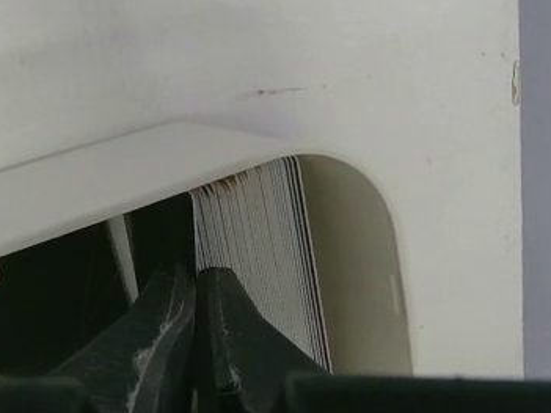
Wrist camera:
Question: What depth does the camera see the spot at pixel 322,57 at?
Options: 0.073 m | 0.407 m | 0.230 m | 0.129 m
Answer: 0.230 m

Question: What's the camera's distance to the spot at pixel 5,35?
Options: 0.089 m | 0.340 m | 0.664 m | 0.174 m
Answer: 0.174 m

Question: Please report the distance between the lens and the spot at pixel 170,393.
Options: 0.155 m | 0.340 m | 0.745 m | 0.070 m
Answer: 0.070 m

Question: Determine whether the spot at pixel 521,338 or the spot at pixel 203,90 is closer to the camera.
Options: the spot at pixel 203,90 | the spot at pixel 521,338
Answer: the spot at pixel 203,90

